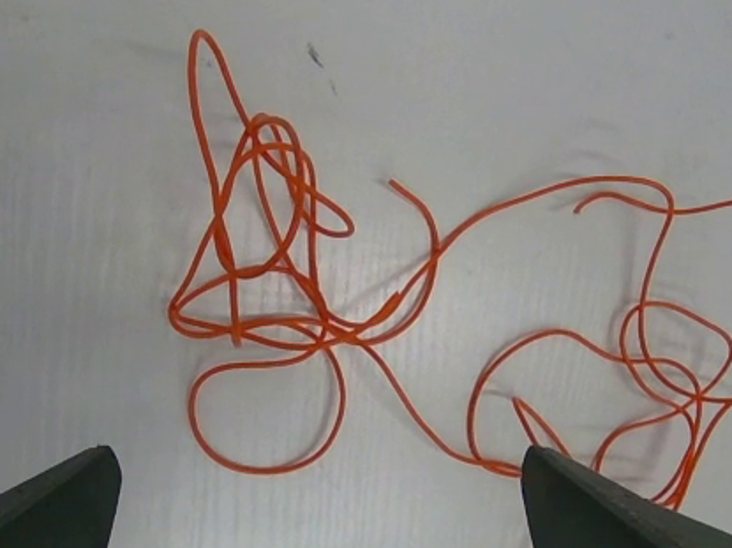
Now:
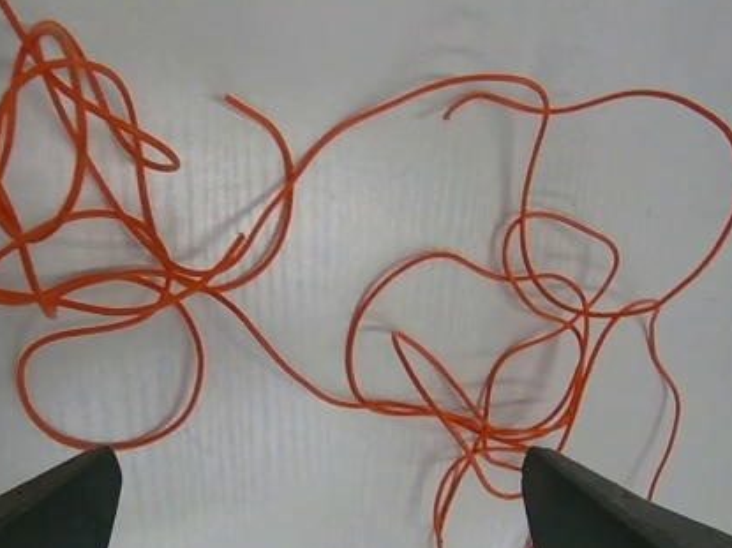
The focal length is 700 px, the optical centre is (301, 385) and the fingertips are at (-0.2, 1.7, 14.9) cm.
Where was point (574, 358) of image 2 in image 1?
[684, 442]
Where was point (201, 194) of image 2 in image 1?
[359, 261]
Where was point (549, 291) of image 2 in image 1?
[663, 374]
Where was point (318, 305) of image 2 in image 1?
[448, 366]
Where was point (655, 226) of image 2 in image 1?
out of view
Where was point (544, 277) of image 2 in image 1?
[659, 361]
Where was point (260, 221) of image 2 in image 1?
[406, 287]
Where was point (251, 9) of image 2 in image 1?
[418, 112]
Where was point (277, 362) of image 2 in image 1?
[409, 411]
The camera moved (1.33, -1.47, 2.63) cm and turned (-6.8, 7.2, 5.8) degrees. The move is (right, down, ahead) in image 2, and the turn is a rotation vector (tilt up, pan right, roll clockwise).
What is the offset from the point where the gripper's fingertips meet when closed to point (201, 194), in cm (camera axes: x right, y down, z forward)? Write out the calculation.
Match in image 1: (359, 261)
Lens distortion: small
Corrected for the turn = (359, 261) rotated by (6.8, -7.2, -5.8) degrees = (254, 172)
Shift in x = 254 − 201 = 53 px
Pixels from centre = 254 − 301 = -47 px
Depth = (focal length × move right − pixels from centre × move ahead) / shift = (700 × 1.33 − (-47) × 2.63) / 53 = (931 − (-123.61)) / 53 = 1054.61 / 53 = 19.9 cm
Right of the camera = (x − centre x) × depth / focal length = (201 − 301) × 19.9 / 700 = -2.8 cm
Down from the camera = (y − centre y) × depth / focal length = (194 − 385) × 19.9 / 700 = -5.4 cm
From the fingertips = (right, down, depth) − fingertips = (-2.8, -5.4, 19.9) − (-0.2, 1.7, 14.9) = (-2.6, -7.1, 5.0) cm
Would the fingertips close on that exact spot? no
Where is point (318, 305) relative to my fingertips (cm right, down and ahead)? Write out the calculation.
Match in image 1: (448, 366)
Lens distortion: small
Corrected for the turn = (448, 366) rotated by (6.8, -7.2, -5.8) degrees = (352, 273)
Shift in x = 352 − 318 = 34 px
Pixels from centre = 352 − 301 = 51 px
Depth = (focal length × move right − pixels from centre × move ahead) / shift = (700 × 1.33 − 51 × 2.63) / 34 = (931 − 134.13) / 34 = 796.87 / 34 = 23.4 cm
Right of the camera = (x − centre x) × depth / focal length = (318 − 301) × 23.4 / 700 = 0.6 cm
Down from the camera = (y − centre y) × depth / focal length = (305 − 385) × 23.4 / 700 = -2.7 cm
From the fingertips = (right, down, depth) − fingertips = (0.6, -2.7, 23.4) − (-0.2, 1.7, 14.9) = (0.8, -4.4, 8.5) cm
Would the fingertips close on that exact spot? no
